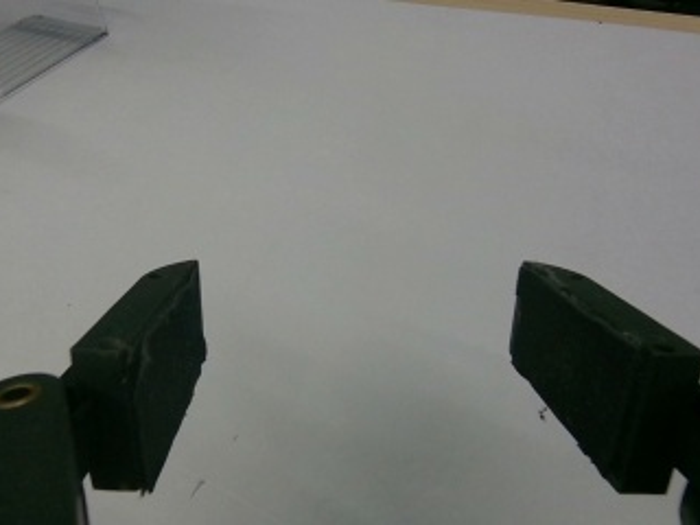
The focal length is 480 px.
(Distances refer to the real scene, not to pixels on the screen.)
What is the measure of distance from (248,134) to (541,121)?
0.167 meters

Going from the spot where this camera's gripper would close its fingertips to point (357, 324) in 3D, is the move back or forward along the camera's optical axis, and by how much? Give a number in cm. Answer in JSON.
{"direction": "forward", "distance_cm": 7.8}

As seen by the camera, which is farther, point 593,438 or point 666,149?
point 666,149

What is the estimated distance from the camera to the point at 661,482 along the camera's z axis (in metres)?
0.074

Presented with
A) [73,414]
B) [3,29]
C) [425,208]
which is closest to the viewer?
[73,414]

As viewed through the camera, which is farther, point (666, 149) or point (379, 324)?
point (666, 149)

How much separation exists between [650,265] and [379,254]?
113mm

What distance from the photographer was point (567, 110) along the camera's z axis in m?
0.282

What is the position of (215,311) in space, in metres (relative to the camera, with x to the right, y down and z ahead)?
(-0.056, 0.021, 0.196)

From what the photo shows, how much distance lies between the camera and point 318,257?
213 mm

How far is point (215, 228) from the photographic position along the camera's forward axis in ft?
0.741

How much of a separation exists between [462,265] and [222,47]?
0.846 feet

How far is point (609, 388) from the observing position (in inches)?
2.94

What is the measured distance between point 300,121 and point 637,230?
18.3cm

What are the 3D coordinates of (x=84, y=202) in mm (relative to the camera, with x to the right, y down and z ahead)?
(-140, -32, 240)

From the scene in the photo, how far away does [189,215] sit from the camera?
0.762 feet

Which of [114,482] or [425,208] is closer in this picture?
[114,482]

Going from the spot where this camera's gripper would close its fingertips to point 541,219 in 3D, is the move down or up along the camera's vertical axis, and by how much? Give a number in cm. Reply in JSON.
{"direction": "up", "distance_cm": 2.6}

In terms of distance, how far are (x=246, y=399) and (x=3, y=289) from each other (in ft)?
0.422

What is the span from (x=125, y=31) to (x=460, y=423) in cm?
38.8

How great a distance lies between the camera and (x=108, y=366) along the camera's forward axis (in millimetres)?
61

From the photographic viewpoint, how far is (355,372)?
0.177 metres

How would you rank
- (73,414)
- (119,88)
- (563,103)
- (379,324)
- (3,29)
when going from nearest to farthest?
(73,414), (379,324), (563,103), (119,88), (3,29)

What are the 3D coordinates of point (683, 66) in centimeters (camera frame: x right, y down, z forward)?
(20.6, -12.2, 30.9)

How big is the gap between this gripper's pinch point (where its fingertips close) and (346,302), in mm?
85

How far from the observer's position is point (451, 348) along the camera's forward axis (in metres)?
0.183

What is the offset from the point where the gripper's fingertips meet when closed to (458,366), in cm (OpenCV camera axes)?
(3.9, 3.2, 6.6)
